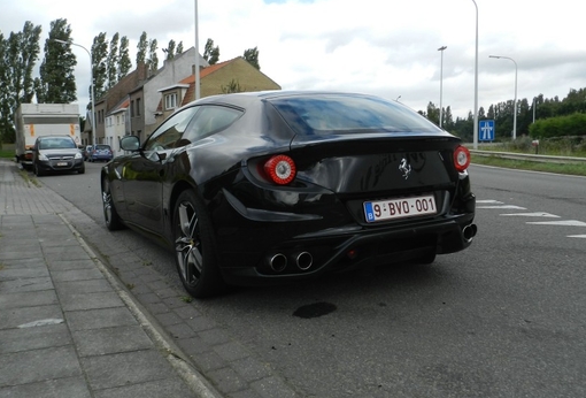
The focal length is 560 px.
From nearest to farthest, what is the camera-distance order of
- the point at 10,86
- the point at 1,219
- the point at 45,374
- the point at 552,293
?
1. the point at 45,374
2. the point at 552,293
3. the point at 1,219
4. the point at 10,86

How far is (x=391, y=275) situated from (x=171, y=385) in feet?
7.96

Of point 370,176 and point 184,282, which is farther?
point 184,282

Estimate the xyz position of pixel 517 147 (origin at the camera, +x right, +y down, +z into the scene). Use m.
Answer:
(12.43, -2.84, 31.11)

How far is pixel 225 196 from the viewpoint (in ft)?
12.1

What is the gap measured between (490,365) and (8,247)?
15.8ft

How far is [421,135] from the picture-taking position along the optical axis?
3.91 m

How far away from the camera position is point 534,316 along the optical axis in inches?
143

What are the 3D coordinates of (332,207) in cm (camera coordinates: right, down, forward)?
(25, 5, 350)

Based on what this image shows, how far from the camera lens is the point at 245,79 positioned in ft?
167

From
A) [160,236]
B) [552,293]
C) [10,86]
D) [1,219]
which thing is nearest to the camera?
[552,293]

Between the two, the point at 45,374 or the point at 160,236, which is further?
the point at 160,236

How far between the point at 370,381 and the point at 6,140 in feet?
280

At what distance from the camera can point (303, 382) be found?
2.81m

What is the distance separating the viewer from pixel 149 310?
3.97 metres

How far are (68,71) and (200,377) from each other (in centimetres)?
7849

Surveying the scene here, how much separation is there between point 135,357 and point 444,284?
8.01 feet

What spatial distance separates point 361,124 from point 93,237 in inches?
163

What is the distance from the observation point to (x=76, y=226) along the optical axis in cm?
767

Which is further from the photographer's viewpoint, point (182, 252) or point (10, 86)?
point (10, 86)

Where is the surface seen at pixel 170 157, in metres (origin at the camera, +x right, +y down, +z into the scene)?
(-1.03, -0.35, 4.67)

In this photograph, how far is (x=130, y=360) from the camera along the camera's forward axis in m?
2.90

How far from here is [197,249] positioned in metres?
4.11
